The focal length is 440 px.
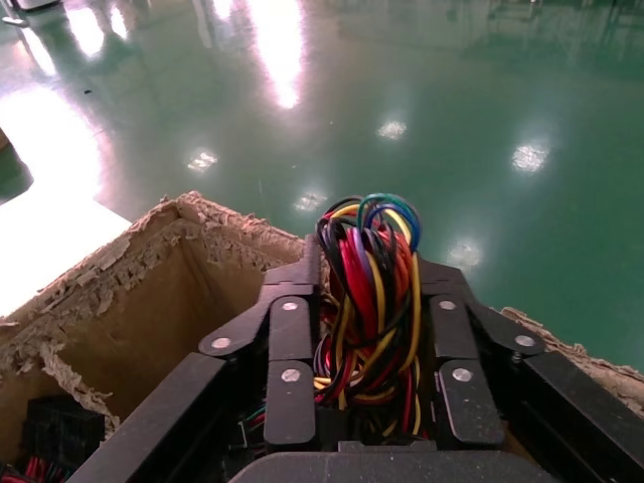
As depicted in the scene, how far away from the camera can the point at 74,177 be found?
2.09m

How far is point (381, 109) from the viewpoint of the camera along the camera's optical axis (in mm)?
2149

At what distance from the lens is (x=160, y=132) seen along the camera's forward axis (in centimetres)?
230.2

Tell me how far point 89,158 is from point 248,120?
816mm

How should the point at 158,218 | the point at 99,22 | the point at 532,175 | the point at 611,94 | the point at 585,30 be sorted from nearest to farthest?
the point at 158,218
the point at 532,175
the point at 611,94
the point at 585,30
the point at 99,22

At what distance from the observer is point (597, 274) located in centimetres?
129.1

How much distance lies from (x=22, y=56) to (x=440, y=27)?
3218 millimetres

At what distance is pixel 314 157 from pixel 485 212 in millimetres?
774

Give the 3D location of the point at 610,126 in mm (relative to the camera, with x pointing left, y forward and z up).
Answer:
(-1206, 1806, 482)

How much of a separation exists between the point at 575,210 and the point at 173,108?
2.07 metres

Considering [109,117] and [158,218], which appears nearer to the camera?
[158,218]

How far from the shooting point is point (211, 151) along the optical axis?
6.852 feet

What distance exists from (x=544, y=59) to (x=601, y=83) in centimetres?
35.0

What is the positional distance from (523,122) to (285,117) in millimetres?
1121

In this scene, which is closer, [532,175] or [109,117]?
[532,175]

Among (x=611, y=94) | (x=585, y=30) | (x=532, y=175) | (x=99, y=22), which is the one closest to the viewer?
(x=532, y=175)

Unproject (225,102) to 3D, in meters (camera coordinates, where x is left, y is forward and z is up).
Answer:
(0.530, 2.438, 0.770)

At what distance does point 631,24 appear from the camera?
247.2 cm

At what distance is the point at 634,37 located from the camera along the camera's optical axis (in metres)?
2.35

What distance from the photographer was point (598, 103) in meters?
1.94

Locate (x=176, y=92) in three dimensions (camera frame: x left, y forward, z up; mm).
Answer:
(867, 2632, 891)

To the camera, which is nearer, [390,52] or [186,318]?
[186,318]

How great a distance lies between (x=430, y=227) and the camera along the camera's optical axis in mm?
1523
